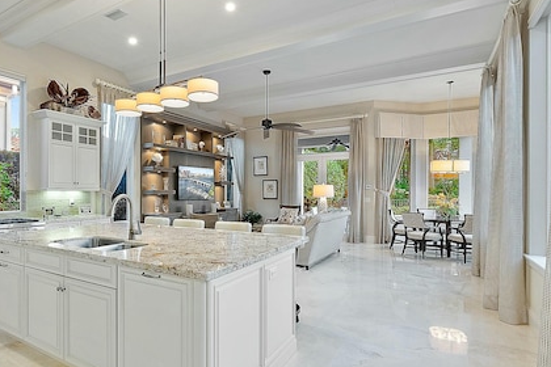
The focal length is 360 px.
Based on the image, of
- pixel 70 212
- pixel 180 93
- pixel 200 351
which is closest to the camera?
pixel 200 351

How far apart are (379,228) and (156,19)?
6.89 meters

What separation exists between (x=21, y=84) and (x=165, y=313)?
15.1ft

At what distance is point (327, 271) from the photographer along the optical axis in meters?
5.75

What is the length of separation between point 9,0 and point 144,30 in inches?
61.1

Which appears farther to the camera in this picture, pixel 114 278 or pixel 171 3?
pixel 171 3

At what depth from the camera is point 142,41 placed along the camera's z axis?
198 inches

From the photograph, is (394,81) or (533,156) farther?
(394,81)

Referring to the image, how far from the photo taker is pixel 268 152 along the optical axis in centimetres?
1032

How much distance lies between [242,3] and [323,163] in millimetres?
6267

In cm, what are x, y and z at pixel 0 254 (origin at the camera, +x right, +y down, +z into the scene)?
(-225, 58, 264)

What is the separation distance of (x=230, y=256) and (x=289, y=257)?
76cm

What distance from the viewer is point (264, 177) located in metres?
10.3

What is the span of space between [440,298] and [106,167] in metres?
5.09

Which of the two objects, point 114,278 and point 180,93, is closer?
point 114,278

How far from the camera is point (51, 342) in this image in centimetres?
226

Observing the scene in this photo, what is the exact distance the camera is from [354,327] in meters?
3.45

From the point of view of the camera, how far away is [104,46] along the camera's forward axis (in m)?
5.12

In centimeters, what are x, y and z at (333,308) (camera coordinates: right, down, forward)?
(60, 136, 396)

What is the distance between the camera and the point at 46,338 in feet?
7.53

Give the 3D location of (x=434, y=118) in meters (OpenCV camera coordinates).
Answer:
(3.66, -1.50, 9.14)

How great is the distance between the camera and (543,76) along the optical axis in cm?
388

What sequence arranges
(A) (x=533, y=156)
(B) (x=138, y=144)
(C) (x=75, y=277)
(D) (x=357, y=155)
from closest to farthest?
(C) (x=75, y=277) < (A) (x=533, y=156) < (B) (x=138, y=144) < (D) (x=357, y=155)
